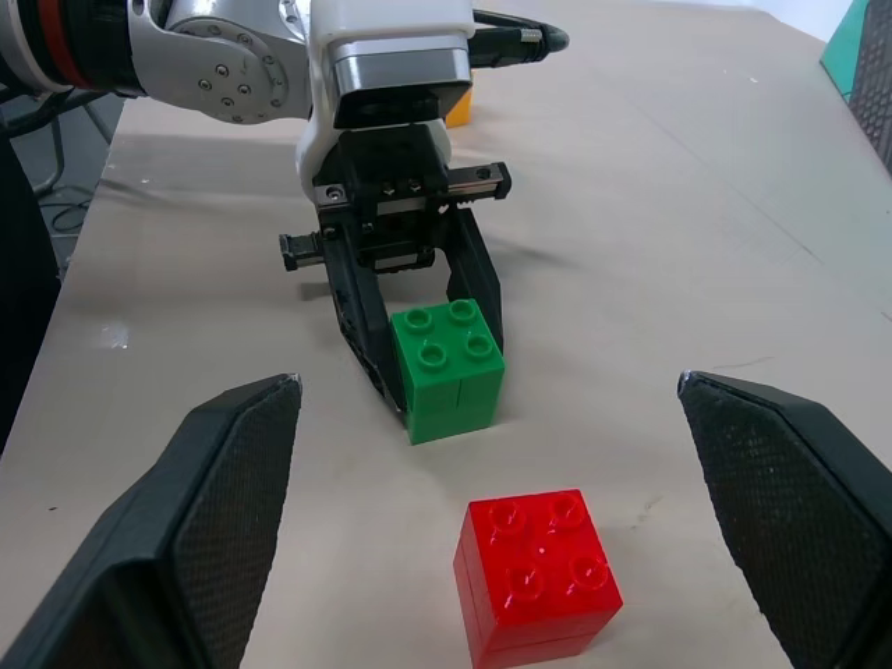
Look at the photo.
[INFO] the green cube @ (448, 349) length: 0.045 metres.
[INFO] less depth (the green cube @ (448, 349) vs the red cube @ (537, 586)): The red cube.
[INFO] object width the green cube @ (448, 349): 0.031 metres.
